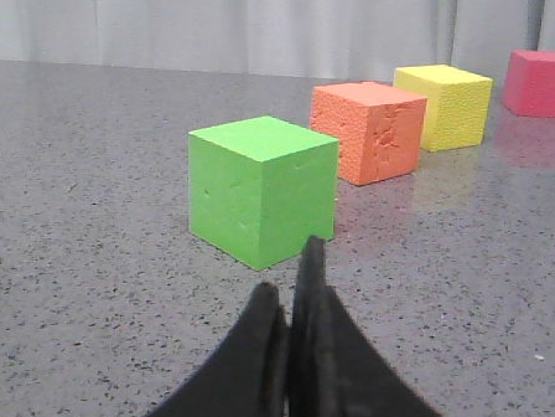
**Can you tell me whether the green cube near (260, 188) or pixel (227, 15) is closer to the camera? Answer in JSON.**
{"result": "green cube near (260, 188)"}

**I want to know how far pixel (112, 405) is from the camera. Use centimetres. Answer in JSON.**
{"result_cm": 22.7}

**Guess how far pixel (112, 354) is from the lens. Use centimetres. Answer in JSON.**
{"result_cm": 25.4}

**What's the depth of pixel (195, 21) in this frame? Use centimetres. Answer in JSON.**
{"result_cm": 73.7}

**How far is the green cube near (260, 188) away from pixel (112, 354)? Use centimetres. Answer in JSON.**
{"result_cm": 10.2}

